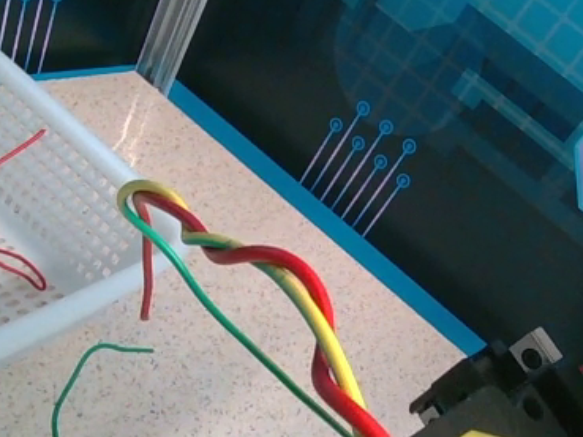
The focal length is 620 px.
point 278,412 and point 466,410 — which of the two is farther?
point 278,412

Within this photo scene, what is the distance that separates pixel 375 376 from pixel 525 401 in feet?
1.545

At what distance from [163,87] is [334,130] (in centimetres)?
25.2

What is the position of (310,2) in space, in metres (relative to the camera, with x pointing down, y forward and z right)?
(-0.254, 0.753, 0.025)

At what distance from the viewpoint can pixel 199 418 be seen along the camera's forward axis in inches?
18.57

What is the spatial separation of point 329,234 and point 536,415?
642mm

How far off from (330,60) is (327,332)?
0.684 metres

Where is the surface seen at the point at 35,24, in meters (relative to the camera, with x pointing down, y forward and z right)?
(-0.201, 0.697, -0.265)

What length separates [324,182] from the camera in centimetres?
81.2

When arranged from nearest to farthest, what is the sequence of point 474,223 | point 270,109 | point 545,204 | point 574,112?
point 574,112 → point 545,204 → point 474,223 → point 270,109

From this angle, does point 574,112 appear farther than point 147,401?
Yes

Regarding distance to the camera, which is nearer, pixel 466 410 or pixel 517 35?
pixel 466 410

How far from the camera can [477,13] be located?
2.157 ft

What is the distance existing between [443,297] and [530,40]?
32.3 cm

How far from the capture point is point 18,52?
70.6cm

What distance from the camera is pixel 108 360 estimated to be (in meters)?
0.477

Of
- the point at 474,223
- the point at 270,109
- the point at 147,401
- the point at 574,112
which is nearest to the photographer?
the point at 147,401

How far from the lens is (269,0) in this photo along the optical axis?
2.560 feet

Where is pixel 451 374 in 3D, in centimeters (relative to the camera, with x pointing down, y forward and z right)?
(4.5, 16.9, 4.6)

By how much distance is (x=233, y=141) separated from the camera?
84.9 centimetres

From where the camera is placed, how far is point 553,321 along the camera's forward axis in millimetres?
704

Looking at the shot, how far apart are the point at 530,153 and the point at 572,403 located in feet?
1.885

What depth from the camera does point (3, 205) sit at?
0.525 metres
